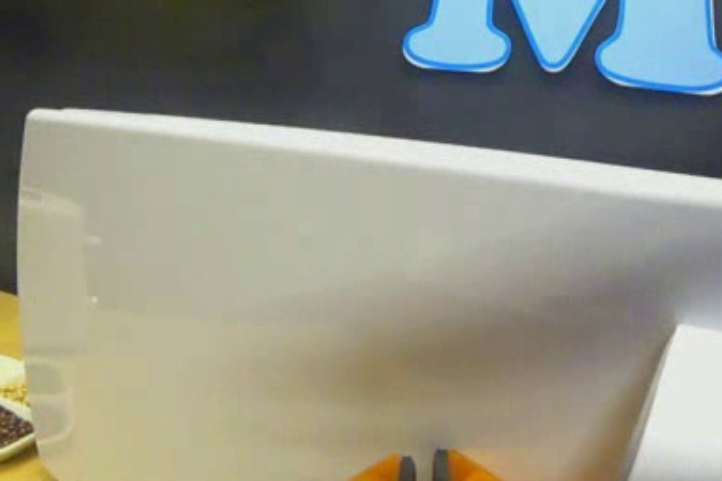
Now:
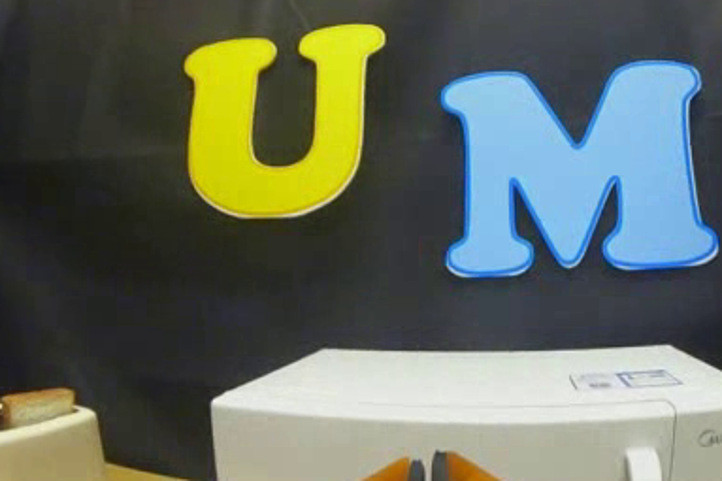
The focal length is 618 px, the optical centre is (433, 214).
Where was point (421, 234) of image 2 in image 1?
[378, 15]
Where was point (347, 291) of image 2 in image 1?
[279, 74]
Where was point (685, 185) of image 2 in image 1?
[700, 4]
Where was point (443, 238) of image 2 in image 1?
[404, 21]
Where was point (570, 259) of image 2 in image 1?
[554, 61]
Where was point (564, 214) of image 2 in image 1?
[554, 9]
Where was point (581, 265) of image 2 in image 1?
[567, 70]
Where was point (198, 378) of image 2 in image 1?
hidden
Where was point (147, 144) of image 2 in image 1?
out of view
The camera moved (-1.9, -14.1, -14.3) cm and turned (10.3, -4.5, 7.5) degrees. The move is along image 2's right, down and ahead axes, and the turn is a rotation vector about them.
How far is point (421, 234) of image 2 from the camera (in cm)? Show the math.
In image 1: (378, 15)
Lens distortion: too large to triangulate
Estimated depth ≈ 77.5 cm
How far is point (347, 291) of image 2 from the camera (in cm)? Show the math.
In image 1: (279, 74)
Lens distortion: too large to triangulate
Estimated depth ≈ 78.0 cm
